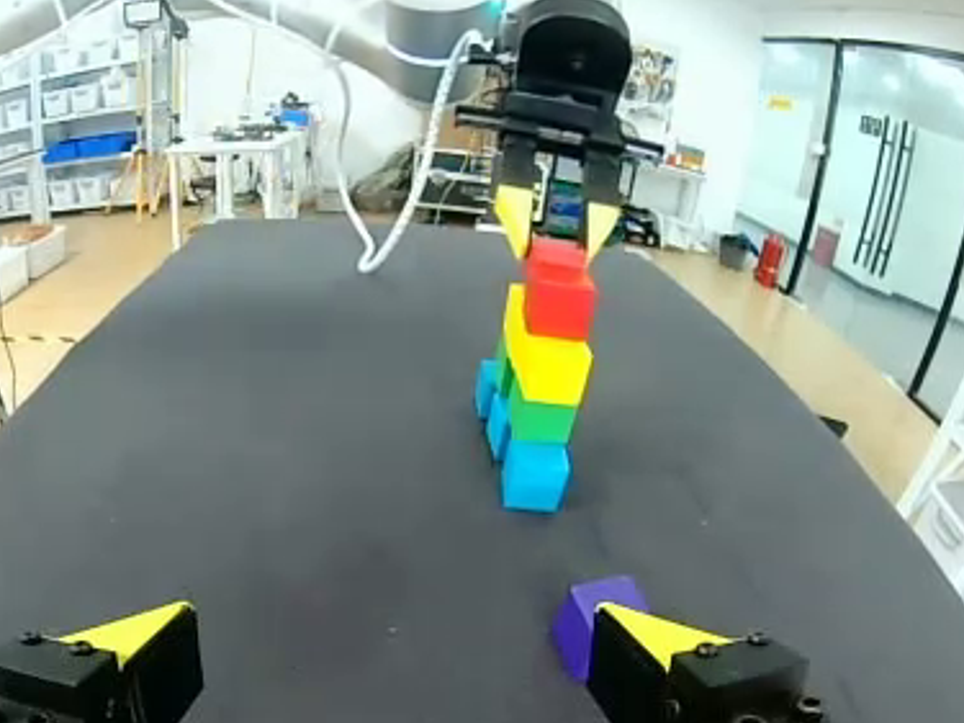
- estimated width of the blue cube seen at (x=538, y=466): 3.6 cm
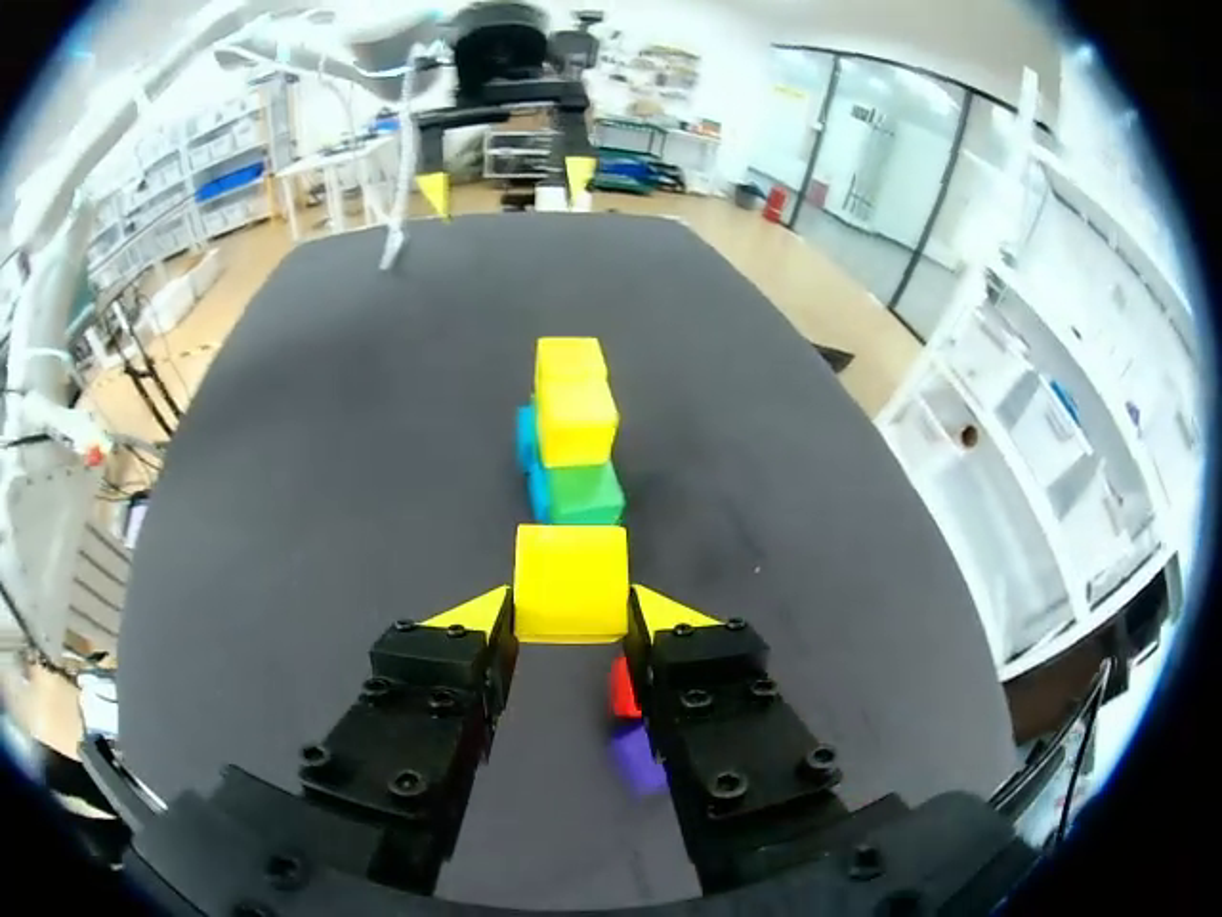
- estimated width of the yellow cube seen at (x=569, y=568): 3.0 cm
